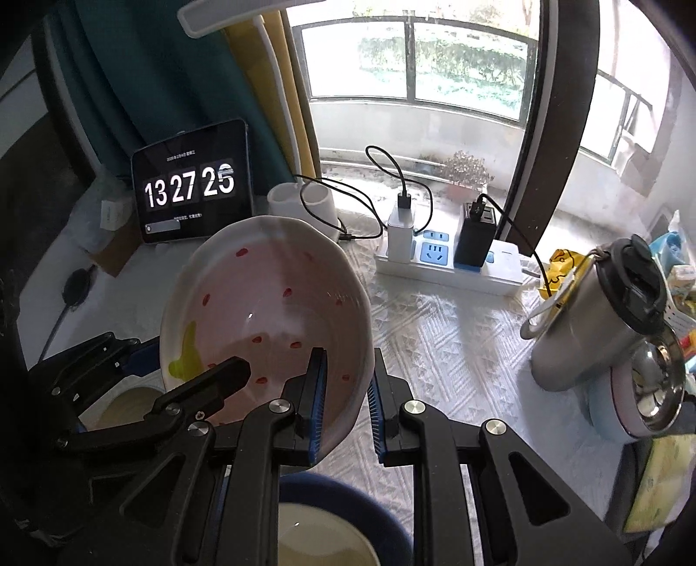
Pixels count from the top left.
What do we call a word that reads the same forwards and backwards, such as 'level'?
A word that reads the same in both directions is called a palindrome.
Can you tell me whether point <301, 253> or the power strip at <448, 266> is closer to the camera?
point <301, 253>
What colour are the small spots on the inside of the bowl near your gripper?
Red
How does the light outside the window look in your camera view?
Very bright and overexposed
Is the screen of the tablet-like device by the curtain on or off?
The screen is on and showing large white digits.
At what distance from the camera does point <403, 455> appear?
2.6 in
